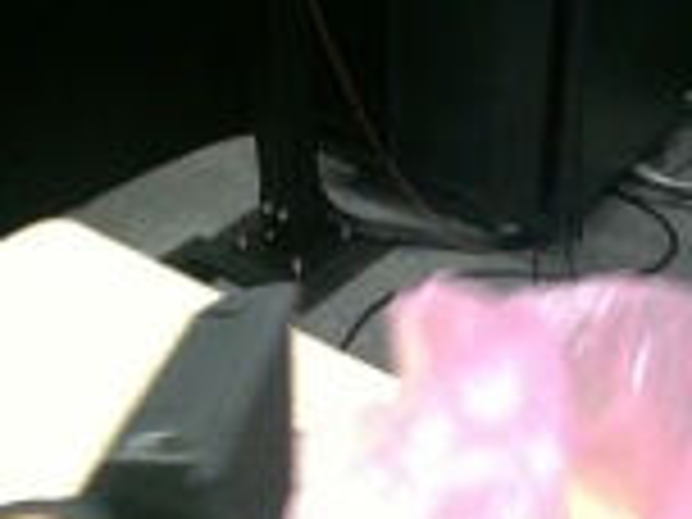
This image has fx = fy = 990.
Of the surface at (79,434) and the surface at (557,193), the one with the larger depth is the surface at (557,193).
The surface at (84,512) is at a depth of 0.07 m.
From the lens, the surface at (443,134) is about 1.67 m away.
A string stretched from the surface at (79,434) to the surface at (443,134) would measure 1.19 m.
The distance between the lens and the surface at (216,125) is 1.67 m.
